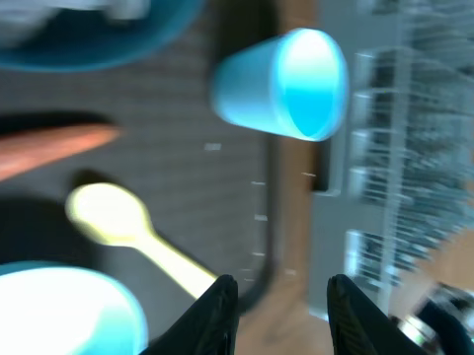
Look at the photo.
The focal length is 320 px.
gripper left or right of the light blue bowl seen at column 81, row 44?
Right.
Taking the light blue plastic cup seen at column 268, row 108 as the fixed target, in which direction, right or left, must the light blue bowl seen at column 81, row 44 travel within the frame?
Right.
Up or down in the image: which way must the light blue bowl seen at column 81, row 44 move to reach the light blue plastic cup?
Down.
Would the fingertips overshoot the level of the light blue bowl seen at column 81, row 44 were the gripper moved 200mm forward along its axis? Return a boolean.
True
